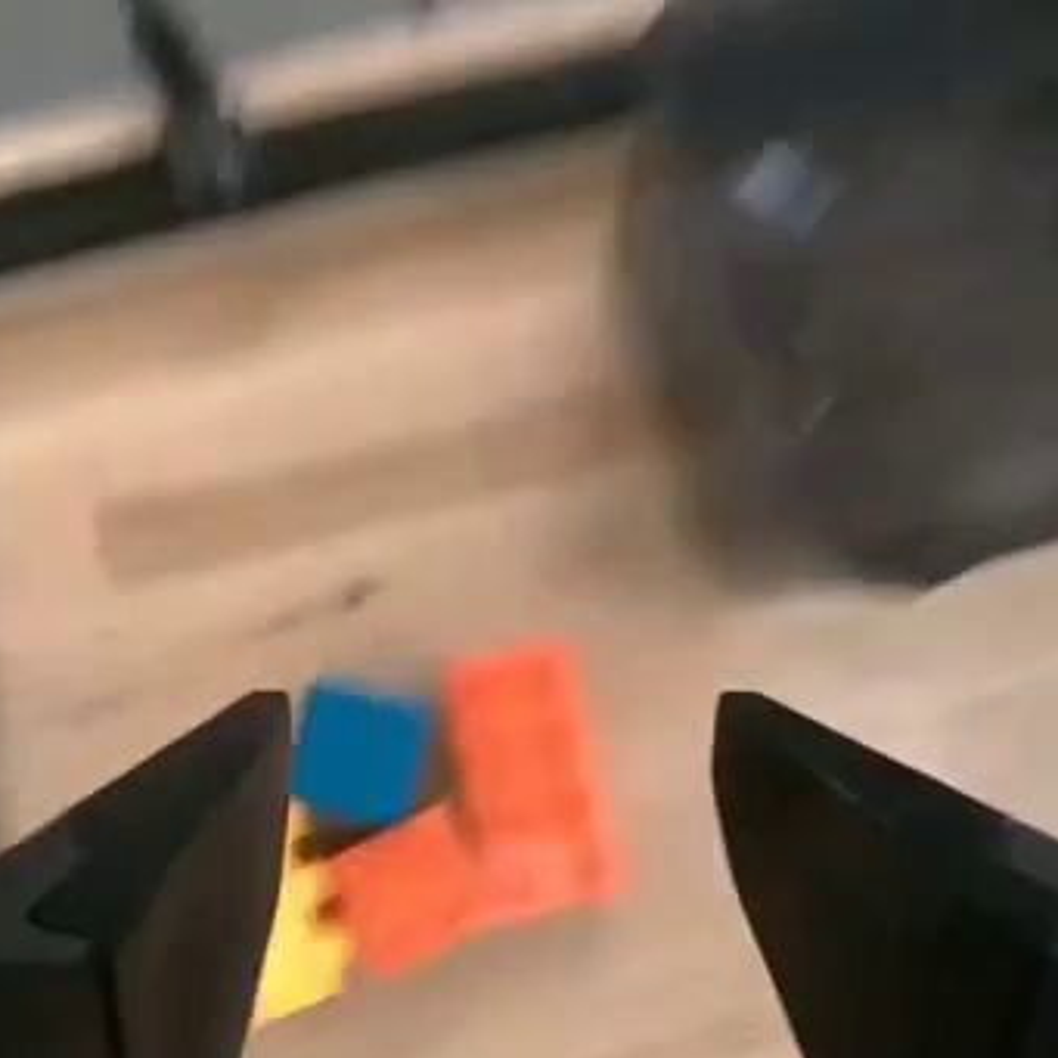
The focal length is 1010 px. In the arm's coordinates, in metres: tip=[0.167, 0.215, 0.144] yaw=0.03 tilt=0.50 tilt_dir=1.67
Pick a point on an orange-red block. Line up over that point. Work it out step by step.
Orange-red block: at (516, 712)
Spot straight below the gripper: (488, 730)
Offset right in the picture ≈ 0.006 m
Offset up in the picture ≈ 0.004 m
Picture right, in the arm's axes = (cos(yaw), sin(yaw)) = (cos(0.03), sin(0.03)) = (1.000, 0.030)
Picture up, in the arm's axes = (-sin(yaw), cos(yaw)) = (-0.030, 1.000)
Move = offset right × picture right + offset up × picture up = 0.006 × (1.000, 0.030) + 0.004 × (-0.030, 1.000) = (0.006, 0.004) m
New position = tip + move = (0.167, 0.215) + (0.006, 0.004) = (0.173, 0.219) m
Length of the move = √(0.006² + 0.004²) = 0.007 m
Lined up already (within 0.02 m)? 0.007 < 0.02, so yes
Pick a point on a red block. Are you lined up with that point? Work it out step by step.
Red block: at (404, 873)
Spot straight below the gripper: (488, 730)
Offset right in the picture ≈ -0.020 m
Offset up in the picture ≈ -0.032 m
Picture right, in the arm's axes = (cos(yaw), sin(yaw)) = (cos(0.03), sin(0.03)) = (1.000, 0.030)
Picture up, in the arm's axes = (-sin(yaw), cos(yaw)) = (-0.030, 1.000)
Move = offset right × picture right + offset up × picture up = -0.020 × (1.000, 0.030) + (-0.032) × (-0.030, 1.000) = (-0.019, -0.033) m
New position = tip + move = (0.167, 0.215) + (-0.019, -0.033) = (0.148, 0.182) m
Length of the move = √((-0.019)² + (-0.033)²) = 0.038 m
Lined up (within 0.02 m)? 0.038 ≥ 0.02, so no
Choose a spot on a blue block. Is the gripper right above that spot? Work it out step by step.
Blue block: at (364, 733)
Spot straight below the gripper: (488, 730)
Offset right in the picture ≈ -0.029 m
Offset up in the picture ≈ -0.001 m
Picture right, in the arm's axes = (cos(yaw), sin(yaw)) = (cos(0.03), sin(0.03)) = (1.000, 0.030)
Picture up, in the arm's axes = (-sin(yaw), cos(yaw)) = (-0.030, 1.000)
Move = offset right × picture right + offset up × picture up = -0.029 × (1.000, 0.030) + (-0.001) × (-0.030, 1.000) = (-0.029, -0.002) m
New position = tip + move = (0.167, 0.215) + (-0.029, -0.002) = (0.138, 0.213) m
Length of the move = √((-0.029)² + (-0.002)²) = 0.029 m
Lined up (within 0.02 m)? 0.029 ≥ 0.02, so no
